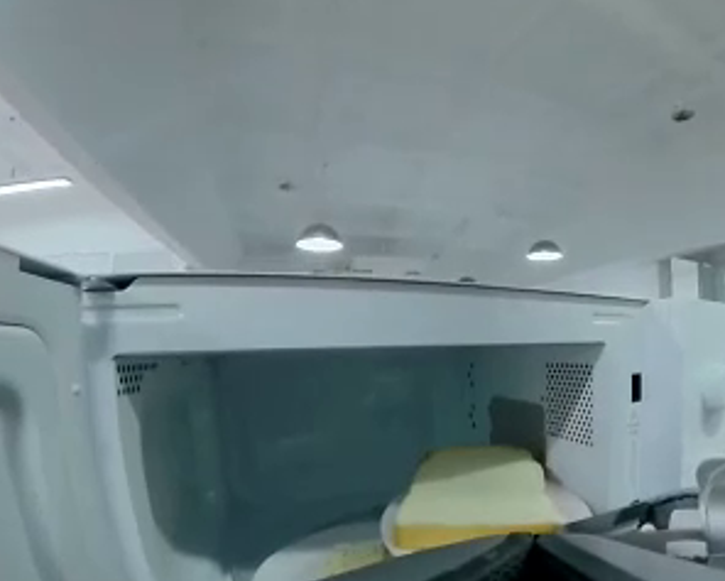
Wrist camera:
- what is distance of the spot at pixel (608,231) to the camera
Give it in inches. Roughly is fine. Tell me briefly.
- Roughly 175 inches from the viewpoint.
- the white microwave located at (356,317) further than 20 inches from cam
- no
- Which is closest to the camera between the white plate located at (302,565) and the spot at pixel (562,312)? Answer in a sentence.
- That would be the spot at pixel (562,312).
